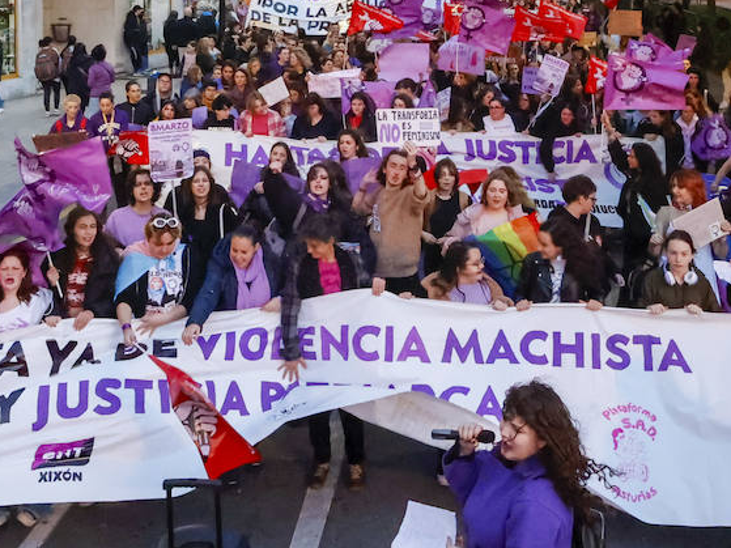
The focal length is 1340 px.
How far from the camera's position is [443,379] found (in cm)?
750

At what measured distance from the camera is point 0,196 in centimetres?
1751

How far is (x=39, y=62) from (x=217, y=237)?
59.1 ft

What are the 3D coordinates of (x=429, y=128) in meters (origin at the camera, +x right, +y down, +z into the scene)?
(0.62, -1.41, 12.95)

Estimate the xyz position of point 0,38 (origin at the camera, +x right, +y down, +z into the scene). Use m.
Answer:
(-7.81, -5.04, 28.41)

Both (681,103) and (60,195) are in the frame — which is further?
(681,103)

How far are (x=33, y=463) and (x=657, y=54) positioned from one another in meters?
10.6

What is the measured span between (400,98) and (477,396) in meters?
7.16

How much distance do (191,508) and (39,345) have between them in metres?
1.30

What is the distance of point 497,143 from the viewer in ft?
45.9

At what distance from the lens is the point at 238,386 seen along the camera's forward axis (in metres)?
7.58

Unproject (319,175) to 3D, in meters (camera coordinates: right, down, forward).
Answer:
(-0.33, -0.70, 9.49)

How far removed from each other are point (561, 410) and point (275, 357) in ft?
12.7

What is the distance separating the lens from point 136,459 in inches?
277

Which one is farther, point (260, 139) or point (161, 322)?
point (260, 139)

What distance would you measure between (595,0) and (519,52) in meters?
34.1

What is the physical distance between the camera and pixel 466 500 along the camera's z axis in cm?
412

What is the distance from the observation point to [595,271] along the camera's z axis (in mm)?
8275

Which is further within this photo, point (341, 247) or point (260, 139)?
point (260, 139)

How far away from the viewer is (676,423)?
7089mm

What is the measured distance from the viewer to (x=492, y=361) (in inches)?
295

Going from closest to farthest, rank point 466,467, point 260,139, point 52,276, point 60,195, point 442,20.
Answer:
point 466,467 < point 52,276 < point 60,195 < point 260,139 < point 442,20

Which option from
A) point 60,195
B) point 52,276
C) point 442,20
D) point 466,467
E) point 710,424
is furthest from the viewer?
point 442,20
